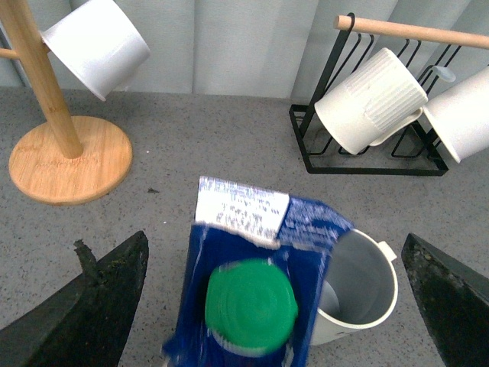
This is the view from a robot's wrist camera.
- Side offset from my fingertips to the wooden mug tree at x=56, y=144?
A: right: 23.1 centimeters B: left: 23.1 centimeters
- B
- I need the distance from the fingertips to the small plain white cup at x=95, y=42.
A: 17.5 centimeters B: 24.9 centimeters
- B
- What is the depth gap between the gripper fingertips and the wooden mug tree at x=56, y=144, along the approach direction only?
A: 25.7 centimeters B: 85.3 centimeters C: 46.8 centimeters
- A
